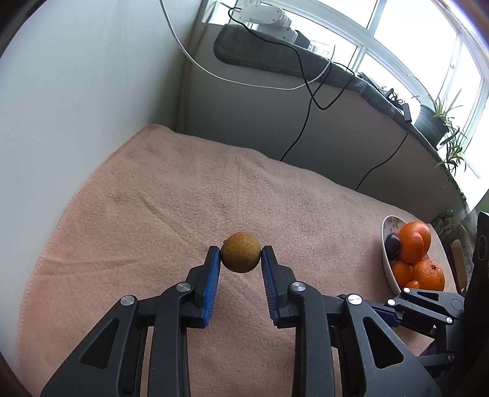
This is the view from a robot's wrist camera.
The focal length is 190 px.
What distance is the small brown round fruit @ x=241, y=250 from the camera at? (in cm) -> about 11.2 centimetres
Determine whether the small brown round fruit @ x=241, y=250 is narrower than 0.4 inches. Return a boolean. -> false
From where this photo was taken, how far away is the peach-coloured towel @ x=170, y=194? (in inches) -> about 7.1 inches
